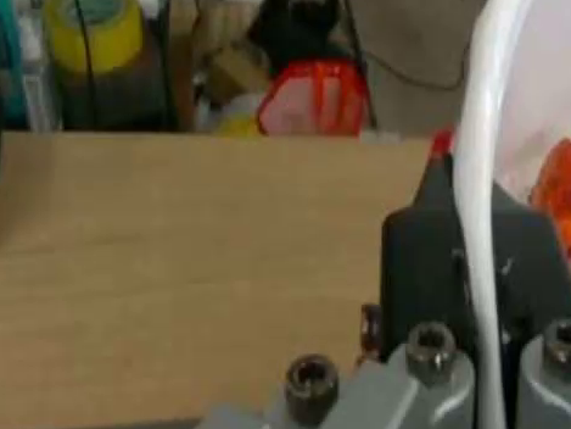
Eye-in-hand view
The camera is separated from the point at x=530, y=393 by 91 mm.
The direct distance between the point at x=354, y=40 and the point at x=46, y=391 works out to 1580 mm.
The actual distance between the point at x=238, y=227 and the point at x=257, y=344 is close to 101 mm.
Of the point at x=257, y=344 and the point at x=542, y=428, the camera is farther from the point at x=257, y=344.
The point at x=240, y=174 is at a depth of 610 mm.
